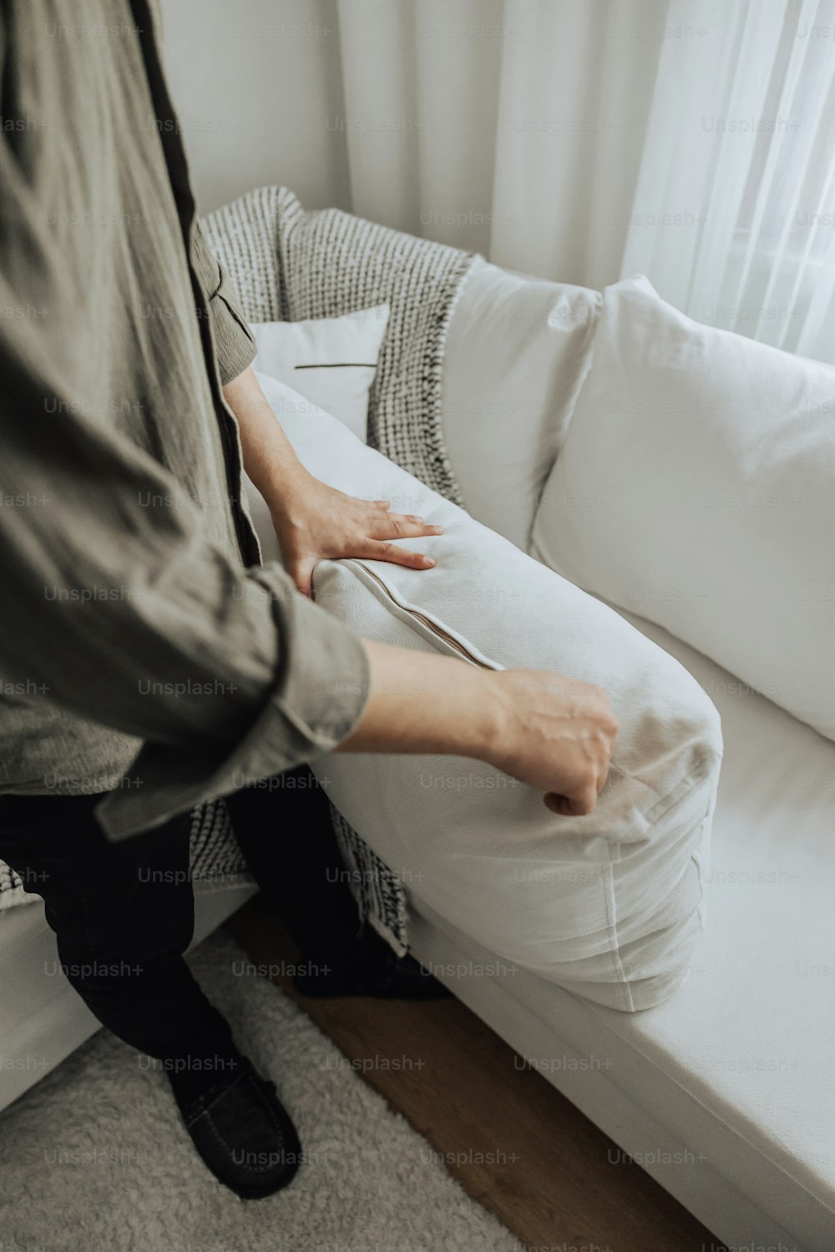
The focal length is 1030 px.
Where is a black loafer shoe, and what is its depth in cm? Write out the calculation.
Pixel: (245, 1134)
Opposite edges: (215, 1084), (275, 1191)
Apparent size = √((275 - 215)² + (1191 - 1084)²) = 123 px
True size ≈ 14.9 cm
Depth = focal length × true size / apparent size = 1030 × 14.9 / 123 = 124.8 cm
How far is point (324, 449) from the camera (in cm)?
119.3
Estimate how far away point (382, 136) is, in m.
1.733
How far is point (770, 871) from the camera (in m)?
1.090
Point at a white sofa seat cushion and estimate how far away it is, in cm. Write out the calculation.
Pixel: (491, 819)
Opposite edges: (275, 383), (666, 994)
Apparent size = √((666 - 275)² + (994 - 383)²) = 725 px
True size ≈ 65.6 cm
Depth = focal length × true size / apparent size = 1030 × 65.6 / 725 = 93.2 cm
